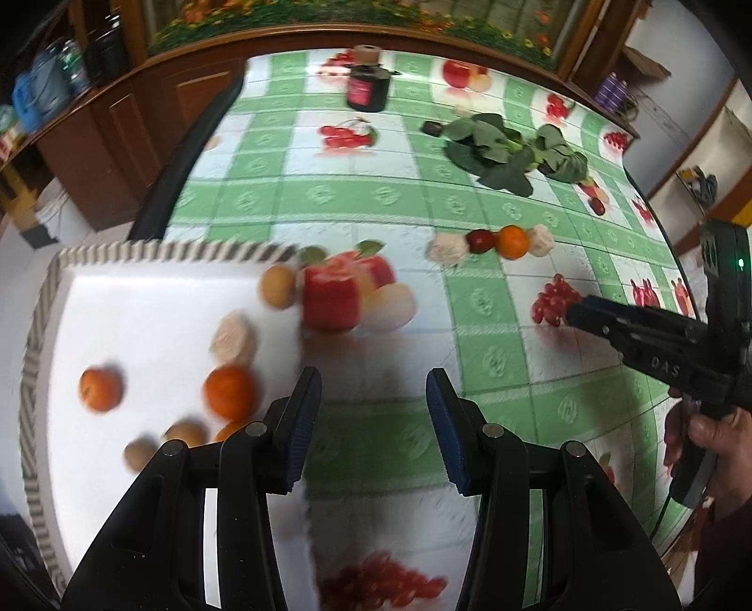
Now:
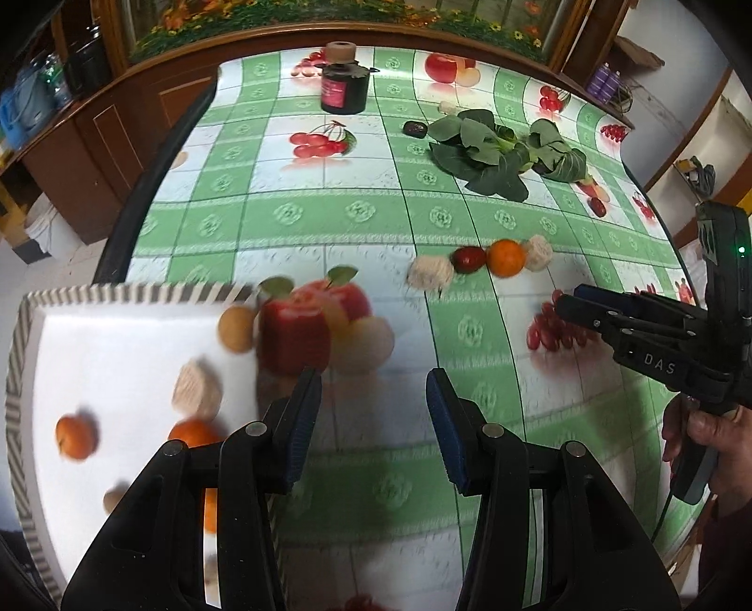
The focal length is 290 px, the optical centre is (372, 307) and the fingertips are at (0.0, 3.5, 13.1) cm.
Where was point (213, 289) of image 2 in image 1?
[258, 248]
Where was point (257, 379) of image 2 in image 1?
[296, 332]
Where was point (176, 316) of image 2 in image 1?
[216, 275]
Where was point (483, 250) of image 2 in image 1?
[493, 235]
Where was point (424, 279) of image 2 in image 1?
[442, 254]
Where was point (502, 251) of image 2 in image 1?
[509, 236]
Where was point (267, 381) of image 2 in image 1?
[304, 335]
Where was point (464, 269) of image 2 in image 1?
[476, 249]
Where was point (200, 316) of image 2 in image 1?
[241, 275]
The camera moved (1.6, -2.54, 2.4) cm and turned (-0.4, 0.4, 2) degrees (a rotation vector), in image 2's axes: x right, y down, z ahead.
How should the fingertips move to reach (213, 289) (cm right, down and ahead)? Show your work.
In image 1: (258, 248)
Lens distortion: too large to triangulate
Depth ≈ 14.6 cm
Right of the camera ≈ -9.0 cm
Down from the camera ≈ -1.0 cm
Offset = (right, down, depth) - fingertips = (-9.0, -1.0, 14.6) - (0.0, 3.5, 13.1) = (-9.0, -4.5, 1.5) cm
Between the fingers? no
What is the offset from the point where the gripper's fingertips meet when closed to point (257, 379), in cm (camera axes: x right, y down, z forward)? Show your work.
In image 1: (296, 332)
Lens distortion: too large to triangulate
Depth ≈ 16.2 cm
Right of the camera ≈ -6.9 cm
Down from the camera ≈ 4.4 cm
Offset = (right, down, depth) - fingertips = (-6.9, 4.4, 16.2) - (0.0, 3.5, 13.1) = (-6.9, 0.9, 3.1) cm
Between the fingers? no
